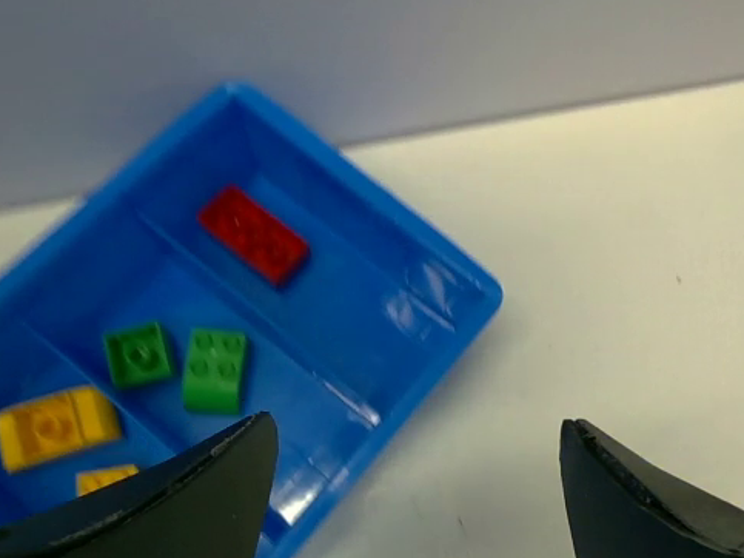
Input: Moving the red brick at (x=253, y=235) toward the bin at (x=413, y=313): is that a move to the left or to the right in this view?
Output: right
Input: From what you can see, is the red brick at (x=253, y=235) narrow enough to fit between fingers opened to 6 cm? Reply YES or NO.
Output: YES
